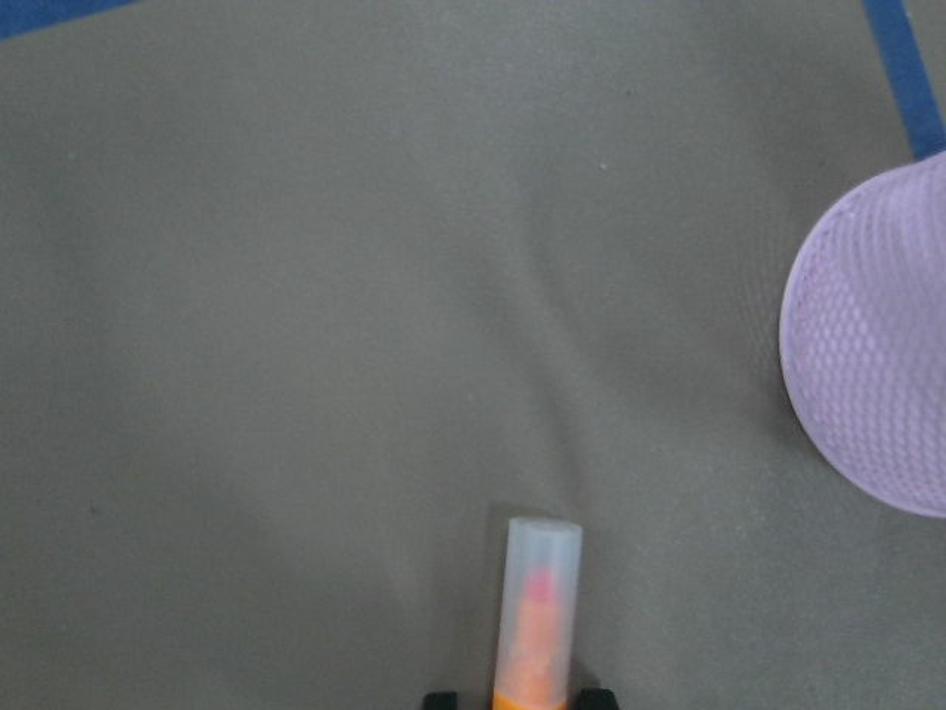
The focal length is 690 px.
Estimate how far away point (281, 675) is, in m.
0.15
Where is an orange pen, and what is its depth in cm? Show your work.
Pixel: (543, 548)
Edge pixels: (502, 612), (573, 619)
Span in pixels = √((573 − 502)² + (619 − 612)²) = 71 px
True span ≈ 1.5 cm
Depth = focal length × true span / span in pixels = 690 × 1.5 / 71 = 14.6 cm
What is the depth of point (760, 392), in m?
0.16
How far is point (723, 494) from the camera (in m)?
0.16
